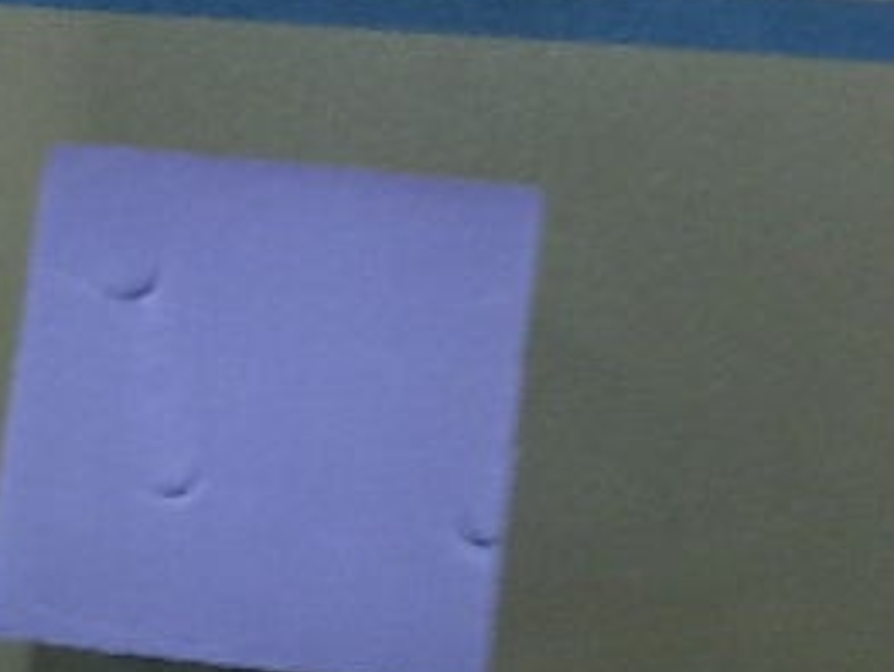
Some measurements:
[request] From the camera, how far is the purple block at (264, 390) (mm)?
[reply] Looks like 187 mm.
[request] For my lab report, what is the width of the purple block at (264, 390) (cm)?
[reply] The purple block at (264, 390): about 6.0 cm.
